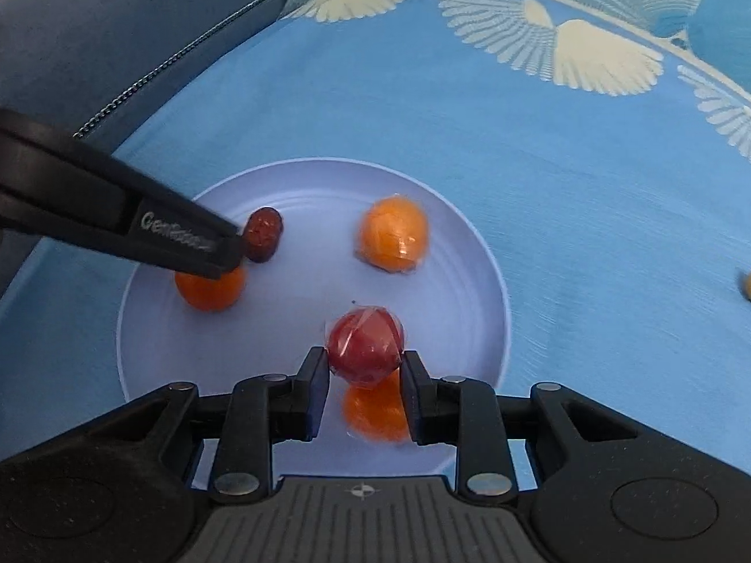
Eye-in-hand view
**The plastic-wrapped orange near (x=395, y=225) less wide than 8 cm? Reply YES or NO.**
YES

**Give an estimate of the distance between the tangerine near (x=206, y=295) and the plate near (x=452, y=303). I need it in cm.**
around 12.8 cm

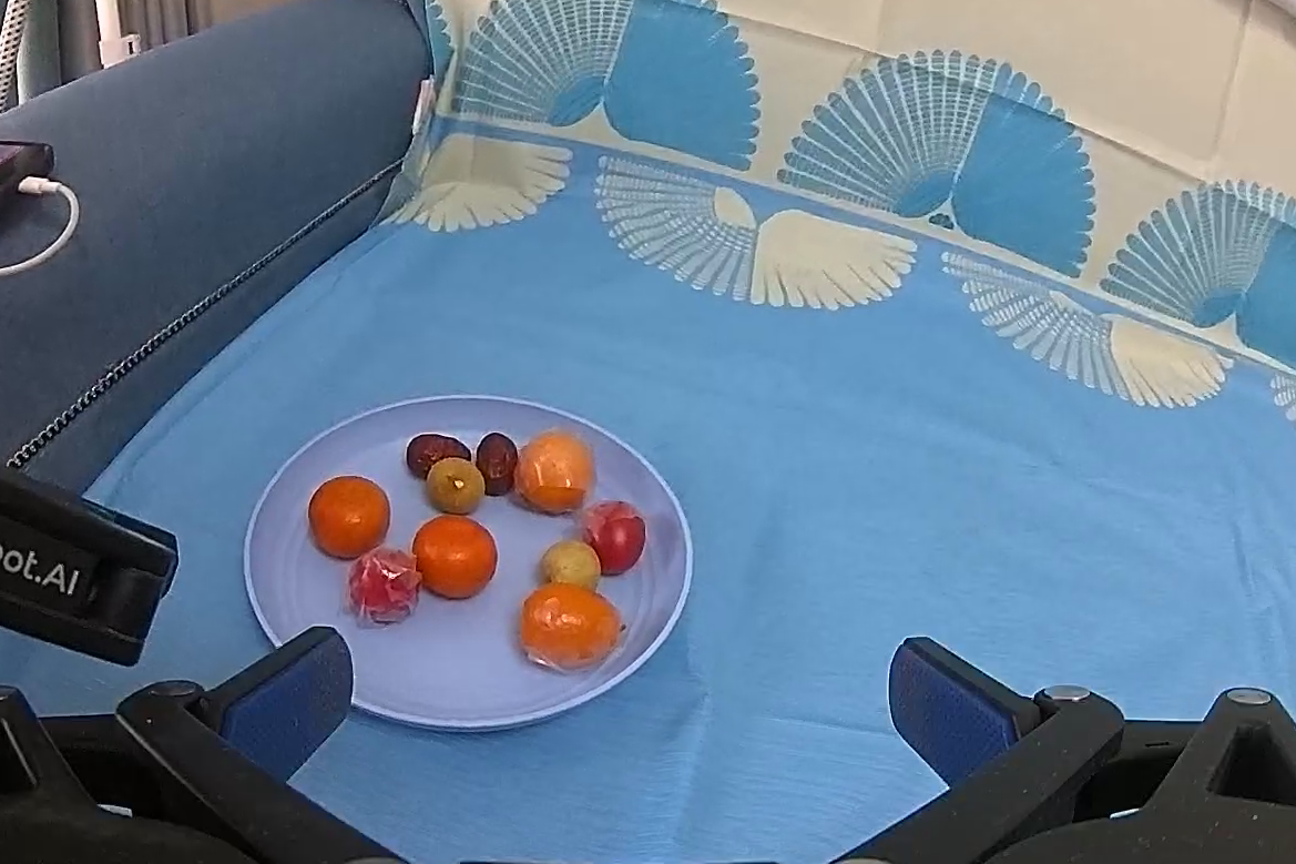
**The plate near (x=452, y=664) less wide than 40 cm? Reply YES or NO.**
YES

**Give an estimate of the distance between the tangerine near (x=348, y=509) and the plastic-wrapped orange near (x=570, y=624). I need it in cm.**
around 11.5 cm

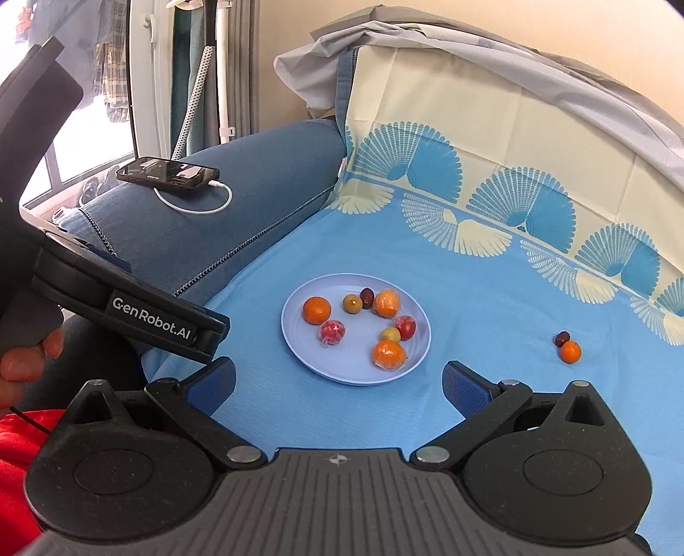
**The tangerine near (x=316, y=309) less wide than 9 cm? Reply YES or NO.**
YES

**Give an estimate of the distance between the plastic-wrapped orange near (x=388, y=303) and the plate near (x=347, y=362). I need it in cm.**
around 10.6 cm

